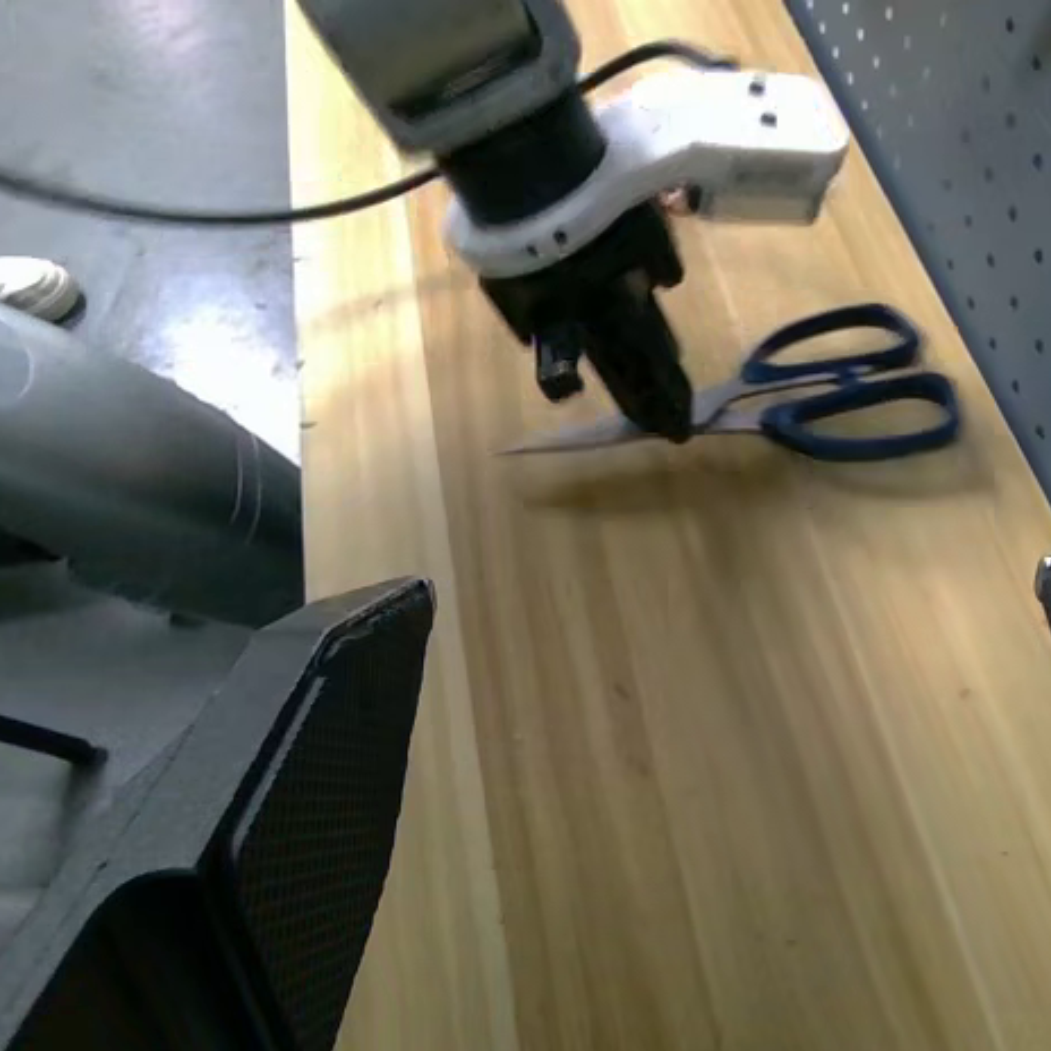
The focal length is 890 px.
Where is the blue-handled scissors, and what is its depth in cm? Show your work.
Pixel: (787, 420)
Edge pixels: (725, 382), (947, 382)
Size in the image = 947 - 725 = 222 px
Real size: about 9.4 cm
Distance from the camera = focal length * real size / size in the image = 890 * 9.4 / 222 = 37.7 cm
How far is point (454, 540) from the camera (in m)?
0.332
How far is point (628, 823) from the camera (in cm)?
28.3
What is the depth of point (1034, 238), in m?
0.353
